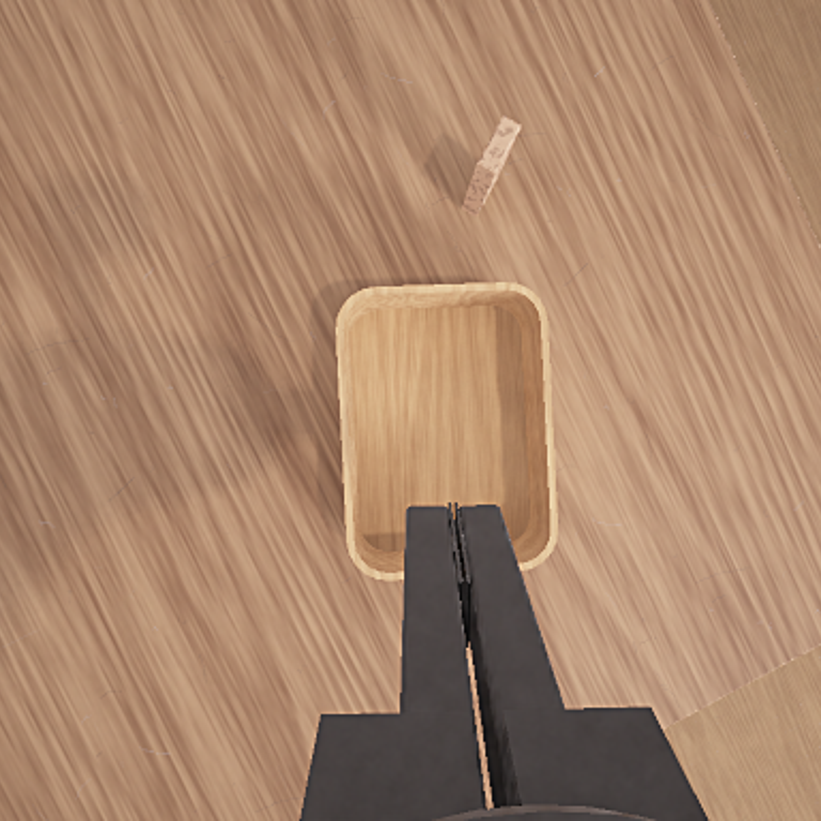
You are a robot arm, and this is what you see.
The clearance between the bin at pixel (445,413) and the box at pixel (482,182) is 1.6 inches.
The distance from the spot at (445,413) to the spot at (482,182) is 4.2 inches.
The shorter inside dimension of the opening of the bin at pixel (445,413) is 3.3 inches.
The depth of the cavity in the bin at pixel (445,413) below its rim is 1.5 inches.
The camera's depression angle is 88 deg.
